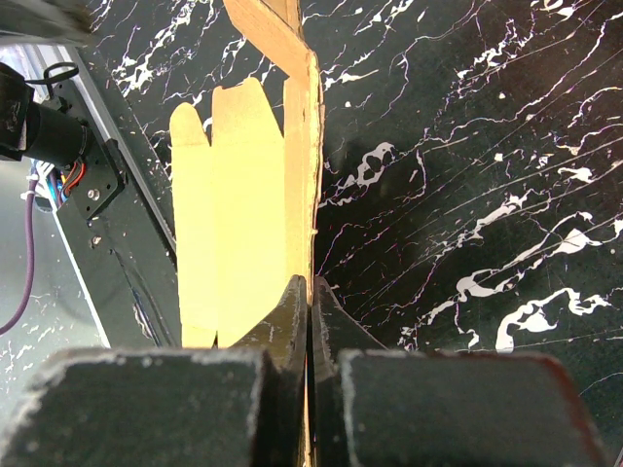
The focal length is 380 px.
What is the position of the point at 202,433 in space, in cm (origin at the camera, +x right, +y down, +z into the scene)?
(-0.9, 1.6, 3.0)

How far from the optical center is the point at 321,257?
1.104 ft

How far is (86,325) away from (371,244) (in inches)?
13.70

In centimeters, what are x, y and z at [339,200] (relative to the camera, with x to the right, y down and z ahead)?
(2.1, -3.2, 33.6)

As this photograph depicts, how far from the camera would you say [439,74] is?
313 millimetres

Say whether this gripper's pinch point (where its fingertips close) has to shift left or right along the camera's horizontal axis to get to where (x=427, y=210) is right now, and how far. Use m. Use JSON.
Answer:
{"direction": "right", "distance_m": 0.092}

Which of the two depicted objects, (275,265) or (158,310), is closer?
(275,265)

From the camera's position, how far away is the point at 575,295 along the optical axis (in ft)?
0.850

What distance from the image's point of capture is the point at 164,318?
39.7cm

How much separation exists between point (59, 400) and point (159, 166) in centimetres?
43.3

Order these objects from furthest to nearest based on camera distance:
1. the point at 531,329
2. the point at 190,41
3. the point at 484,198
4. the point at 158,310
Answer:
the point at 190,41
the point at 158,310
the point at 484,198
the point at 531,329

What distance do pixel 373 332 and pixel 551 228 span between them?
0.153m

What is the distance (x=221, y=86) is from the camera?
40.2 centimetres

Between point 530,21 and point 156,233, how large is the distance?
396 mm

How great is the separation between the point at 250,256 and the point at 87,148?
0.279 meters

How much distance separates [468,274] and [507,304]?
1.32 inches

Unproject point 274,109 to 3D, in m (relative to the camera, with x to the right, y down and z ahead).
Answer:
(-0.040, -0.125, 0.371)

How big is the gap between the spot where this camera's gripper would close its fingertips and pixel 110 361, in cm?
11.7

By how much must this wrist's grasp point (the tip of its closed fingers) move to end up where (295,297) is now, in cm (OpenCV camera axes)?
(-0.4, -0.1, -3.2)

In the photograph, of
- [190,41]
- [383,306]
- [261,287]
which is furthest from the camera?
[190,41]

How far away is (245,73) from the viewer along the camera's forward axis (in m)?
0.392

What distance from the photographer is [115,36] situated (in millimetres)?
482

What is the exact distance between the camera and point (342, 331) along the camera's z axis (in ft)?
0.297

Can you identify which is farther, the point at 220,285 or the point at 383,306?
the point at 220,285

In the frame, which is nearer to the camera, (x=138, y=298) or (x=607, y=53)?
(x=607, y=53)

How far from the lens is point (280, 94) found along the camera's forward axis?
37.2cm

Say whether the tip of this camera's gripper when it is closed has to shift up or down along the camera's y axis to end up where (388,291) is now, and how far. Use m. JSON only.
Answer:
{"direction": "down", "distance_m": 0.024}
